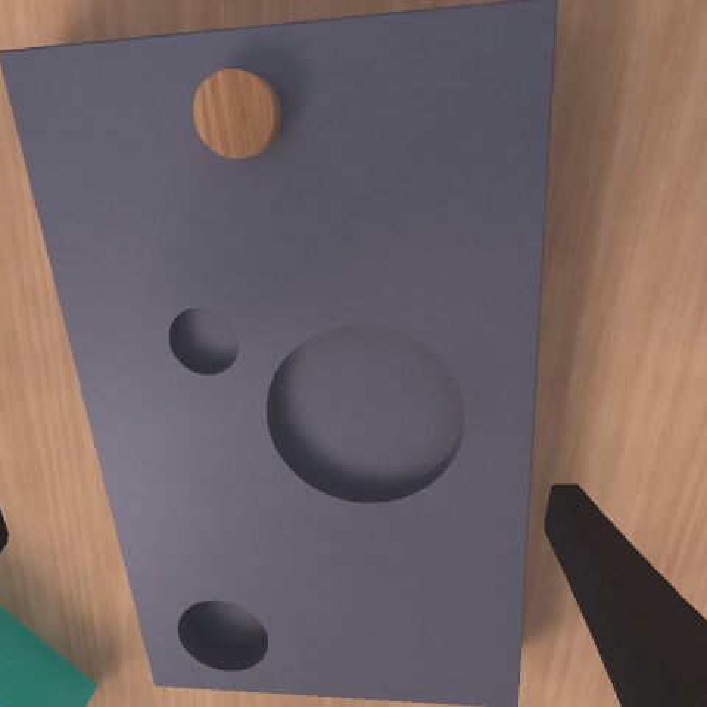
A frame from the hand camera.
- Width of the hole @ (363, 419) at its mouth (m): 0.05
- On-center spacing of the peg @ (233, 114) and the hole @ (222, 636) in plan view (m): 0.14
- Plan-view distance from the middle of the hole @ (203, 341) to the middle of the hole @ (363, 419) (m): 0.04
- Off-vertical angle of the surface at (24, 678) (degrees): 0
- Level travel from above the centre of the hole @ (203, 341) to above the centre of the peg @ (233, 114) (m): 0.05
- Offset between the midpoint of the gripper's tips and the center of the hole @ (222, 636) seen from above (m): 0.08
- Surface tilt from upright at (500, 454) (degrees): 90
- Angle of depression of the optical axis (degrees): 68
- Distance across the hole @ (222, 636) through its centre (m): 0.03
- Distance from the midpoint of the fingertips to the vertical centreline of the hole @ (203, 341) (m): 0.03
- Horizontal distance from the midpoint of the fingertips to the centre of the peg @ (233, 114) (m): 0.07
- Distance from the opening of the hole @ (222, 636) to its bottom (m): 0.01
